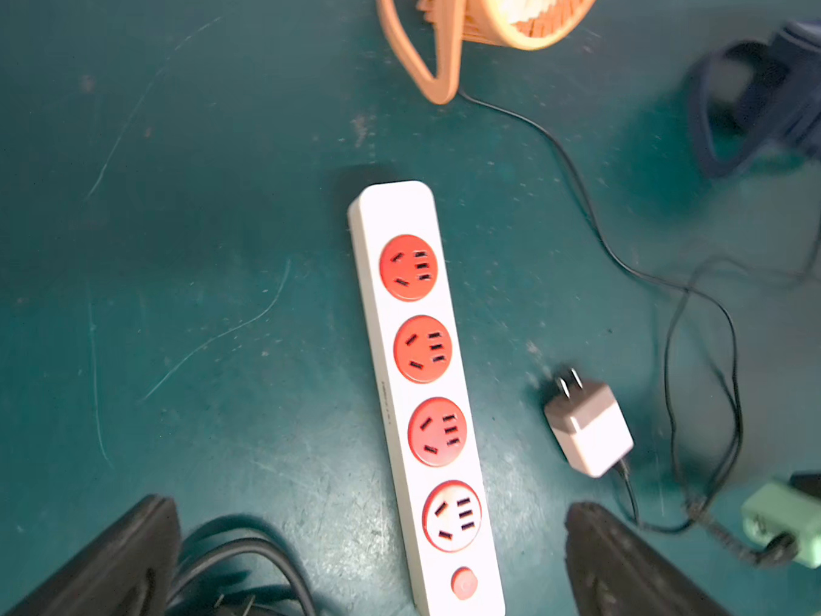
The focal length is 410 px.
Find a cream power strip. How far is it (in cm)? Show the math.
Location: (429, 422)
Edge pixels: (384, 423), (470, 408)
Size in the image = √((470 − 384)² + (423 − 408)²) = 87 px
True size ≈ 5.0 cm
Distance = focal length × true size ÷ size in the image = 410 × 5.0 ÷ 87 = 23.6 cm
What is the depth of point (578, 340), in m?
0.294
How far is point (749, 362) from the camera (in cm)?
33.7
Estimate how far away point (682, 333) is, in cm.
32.0
